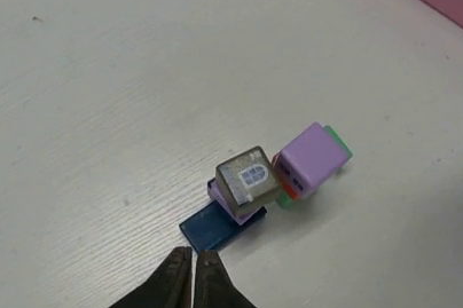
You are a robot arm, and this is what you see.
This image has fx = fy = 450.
1. For someone facing the camera, would it be right to tell them the blue block at x=210, y=229 is on their right compared to the purple block at x=314, y=155?
yes
2. To list the purple block at x=314, y=155 after the blue block at x=210, y=229 when naming things across the image from one edge to the other, which edge, right or left, do you begin at?
left
